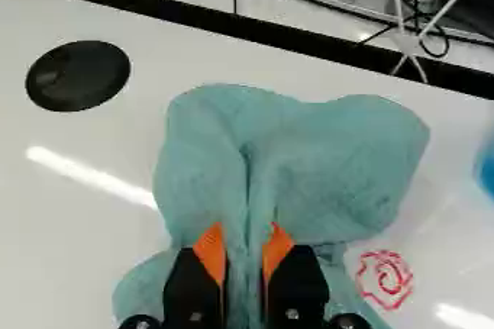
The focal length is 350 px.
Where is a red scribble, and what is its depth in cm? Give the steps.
Location: (387, 286)
Endpoints: (384, 250), (384, 309)
Span in the image = 309 - 250 = 59 px
True span ~ 3.6 cm
Distance from the camera = focal length * true span / span in the image = 350 * 3.6 / 59 = 21.4 cm
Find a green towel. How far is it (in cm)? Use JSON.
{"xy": [251, 157], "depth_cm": 18.1}
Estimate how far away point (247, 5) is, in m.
0.351
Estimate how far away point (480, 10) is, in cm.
32.1
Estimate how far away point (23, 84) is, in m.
0.301
